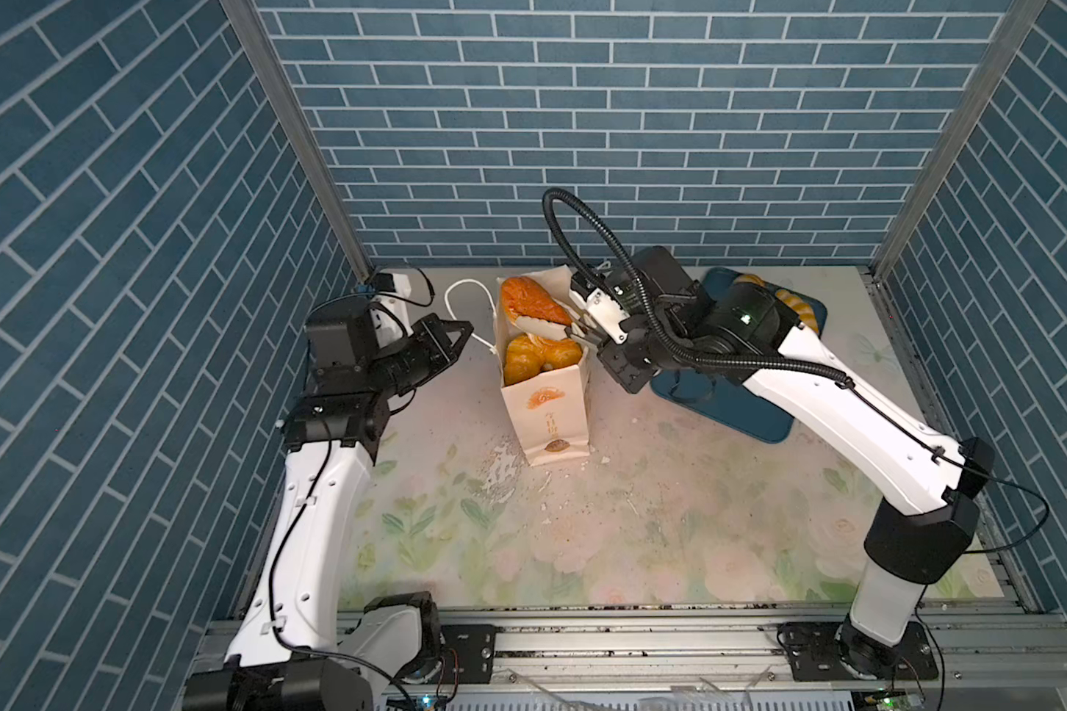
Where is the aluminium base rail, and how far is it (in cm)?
(509, 679), 73.5 cm
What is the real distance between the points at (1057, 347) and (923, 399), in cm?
29.2
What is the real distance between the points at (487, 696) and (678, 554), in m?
0.329
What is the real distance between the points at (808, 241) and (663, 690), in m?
0.930
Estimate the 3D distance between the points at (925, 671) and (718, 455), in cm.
40.1
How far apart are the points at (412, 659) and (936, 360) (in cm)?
105.2
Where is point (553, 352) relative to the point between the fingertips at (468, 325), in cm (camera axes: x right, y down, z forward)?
10.7, 4.6, 13.8
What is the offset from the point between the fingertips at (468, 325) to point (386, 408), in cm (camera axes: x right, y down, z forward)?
-4.4, 8.6, -17.7
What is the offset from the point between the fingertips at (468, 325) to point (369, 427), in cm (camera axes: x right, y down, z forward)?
-4.3, 9.7, -22.2
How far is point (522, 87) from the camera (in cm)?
95.7
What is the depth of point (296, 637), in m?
0.393
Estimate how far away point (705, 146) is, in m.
1.048
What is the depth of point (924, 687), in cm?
70.4
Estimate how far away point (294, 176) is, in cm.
102.1
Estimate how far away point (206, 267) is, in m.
0.782
